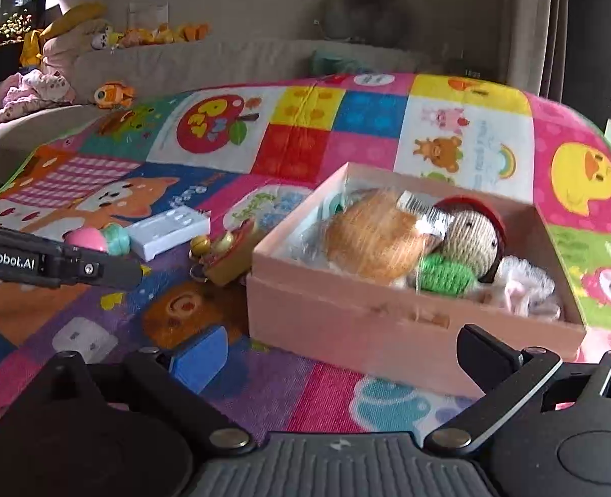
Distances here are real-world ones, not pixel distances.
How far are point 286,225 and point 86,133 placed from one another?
2.121ft

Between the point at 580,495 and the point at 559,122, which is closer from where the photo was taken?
the point at 580,495

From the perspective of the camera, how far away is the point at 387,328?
7.88 inches

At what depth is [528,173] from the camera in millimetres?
457

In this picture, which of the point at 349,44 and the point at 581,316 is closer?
the point at 581,316

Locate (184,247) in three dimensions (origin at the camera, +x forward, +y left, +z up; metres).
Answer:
(0.345, 0.115, 0.000)

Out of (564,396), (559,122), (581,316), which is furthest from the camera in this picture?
(559,122)

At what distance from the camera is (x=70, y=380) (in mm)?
70

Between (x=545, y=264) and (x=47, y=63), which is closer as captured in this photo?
(x=545, y=264)

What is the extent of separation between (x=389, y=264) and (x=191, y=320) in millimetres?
146

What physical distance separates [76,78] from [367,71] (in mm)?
1586

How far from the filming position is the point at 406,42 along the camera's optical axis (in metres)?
1.154

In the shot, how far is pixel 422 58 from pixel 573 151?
2.528ft

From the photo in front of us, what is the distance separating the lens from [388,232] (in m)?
0.226

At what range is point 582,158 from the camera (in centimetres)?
44.2

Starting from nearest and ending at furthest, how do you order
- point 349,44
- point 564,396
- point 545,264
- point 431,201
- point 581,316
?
1. point 564,396
2. point 581,316
3. point 545,264
4. point 431,201
5. point 349,44

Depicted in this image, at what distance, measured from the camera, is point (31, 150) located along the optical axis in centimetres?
106.8

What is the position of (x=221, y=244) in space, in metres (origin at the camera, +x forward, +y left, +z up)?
(0.281, 0.064, 0.003)

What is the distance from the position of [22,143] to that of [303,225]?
54.81 inches

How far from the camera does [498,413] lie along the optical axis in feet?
0.203

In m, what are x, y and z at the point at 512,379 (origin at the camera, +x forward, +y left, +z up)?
(0.073, -0.046, -0.030)

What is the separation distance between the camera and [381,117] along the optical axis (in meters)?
0.525

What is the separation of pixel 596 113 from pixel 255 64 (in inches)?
45.49
